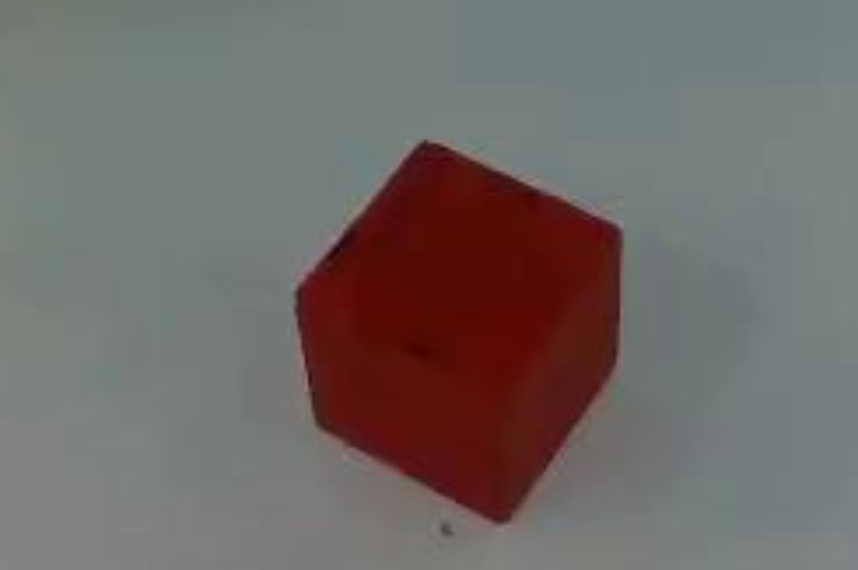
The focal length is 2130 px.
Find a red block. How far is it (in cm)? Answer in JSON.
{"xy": [460, 330], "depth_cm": 41.7}
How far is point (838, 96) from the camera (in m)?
0.52
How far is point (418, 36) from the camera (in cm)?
53.8
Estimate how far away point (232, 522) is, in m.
0.45
